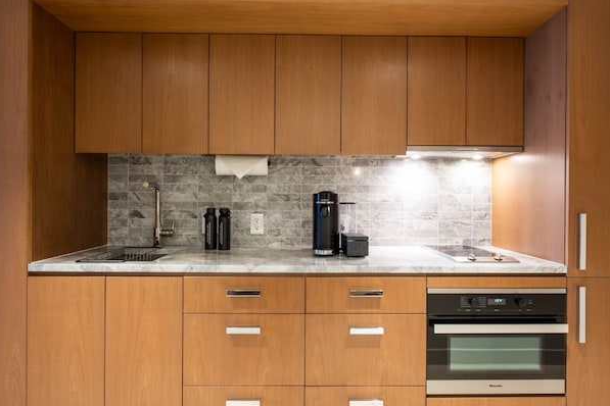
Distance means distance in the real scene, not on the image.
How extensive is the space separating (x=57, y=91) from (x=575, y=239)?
8.57 feet

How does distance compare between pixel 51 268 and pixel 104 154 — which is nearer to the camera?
pixel 51 268

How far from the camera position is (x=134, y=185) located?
2515mm

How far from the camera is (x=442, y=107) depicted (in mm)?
2184

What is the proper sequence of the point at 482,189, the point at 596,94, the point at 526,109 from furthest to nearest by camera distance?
the point at 482,189, the point at 526,109, the point at 596,94

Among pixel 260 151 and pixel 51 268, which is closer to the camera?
pixel 51 268

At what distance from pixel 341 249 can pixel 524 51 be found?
58.7 inches

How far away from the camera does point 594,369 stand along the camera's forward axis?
186 centimetres

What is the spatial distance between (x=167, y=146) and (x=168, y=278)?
75 centimetres

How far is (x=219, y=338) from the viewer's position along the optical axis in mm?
1848

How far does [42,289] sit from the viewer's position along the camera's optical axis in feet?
6.08

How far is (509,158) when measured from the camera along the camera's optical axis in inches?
92.5

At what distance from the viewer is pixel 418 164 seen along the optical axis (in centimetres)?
254

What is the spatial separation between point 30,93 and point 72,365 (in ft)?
4.18

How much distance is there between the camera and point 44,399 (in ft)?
6.11

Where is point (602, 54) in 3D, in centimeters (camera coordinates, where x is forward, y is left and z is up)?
(184, -138, 69)

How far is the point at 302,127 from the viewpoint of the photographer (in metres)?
2.18

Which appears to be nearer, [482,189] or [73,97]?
[73,97]

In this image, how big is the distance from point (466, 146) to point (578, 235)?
0.69m

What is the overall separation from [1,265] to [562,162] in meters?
2.65

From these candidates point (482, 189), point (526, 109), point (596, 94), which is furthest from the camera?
point (482, 189)

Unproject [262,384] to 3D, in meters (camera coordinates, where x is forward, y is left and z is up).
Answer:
(1.86, 0.20, -0.84)

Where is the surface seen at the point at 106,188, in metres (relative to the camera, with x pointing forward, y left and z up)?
(2.51, 1.24, 0.09)
